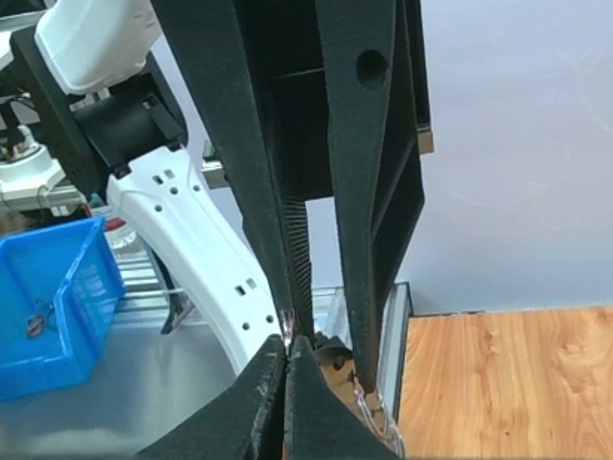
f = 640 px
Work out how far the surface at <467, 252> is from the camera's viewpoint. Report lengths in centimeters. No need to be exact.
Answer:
Approx. 74 cm.
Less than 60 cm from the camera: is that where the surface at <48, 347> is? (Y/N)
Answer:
N.
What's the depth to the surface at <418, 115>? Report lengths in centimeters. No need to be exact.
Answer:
Approx. 21 cm.
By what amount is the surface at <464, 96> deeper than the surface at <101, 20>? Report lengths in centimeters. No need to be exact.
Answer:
Approx. 28 cm.
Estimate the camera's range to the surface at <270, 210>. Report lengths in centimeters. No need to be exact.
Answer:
Approx. 16 cm.
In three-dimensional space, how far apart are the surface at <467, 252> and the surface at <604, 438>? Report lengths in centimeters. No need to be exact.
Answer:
Approx. 27 cm.
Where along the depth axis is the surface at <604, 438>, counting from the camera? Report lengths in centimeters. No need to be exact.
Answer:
Approx. 52 cm.
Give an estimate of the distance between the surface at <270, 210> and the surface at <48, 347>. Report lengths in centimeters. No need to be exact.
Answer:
Approx. 76 cm.
